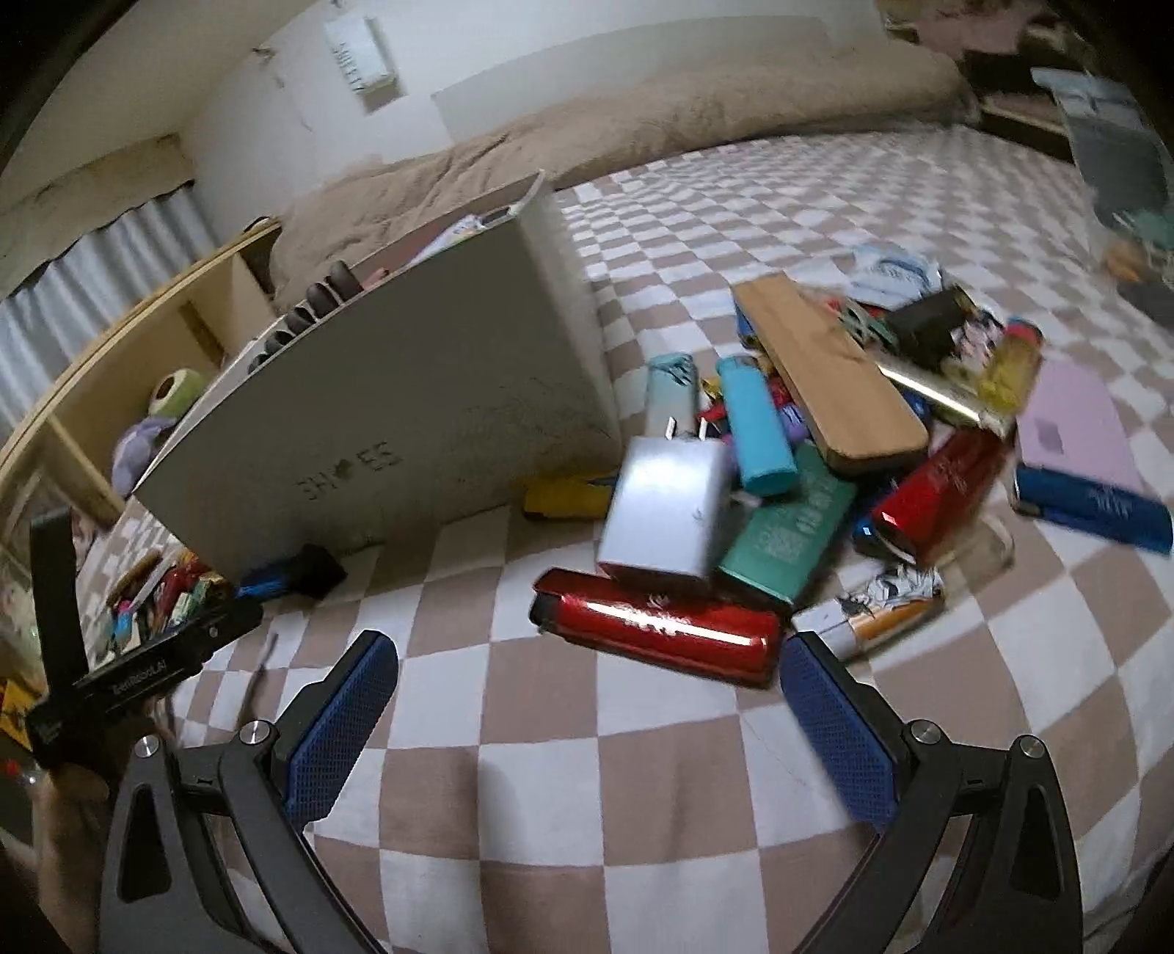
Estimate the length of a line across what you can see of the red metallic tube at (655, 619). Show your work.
Actual size ≈ 2.0 cm
Edges: (647, 661), (660, 596)
Size in the image = √((660 − 647)² + (661 − 596)²) = 66 px
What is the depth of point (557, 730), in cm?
12.1
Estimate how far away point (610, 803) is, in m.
0.101
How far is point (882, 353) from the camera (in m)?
0.169
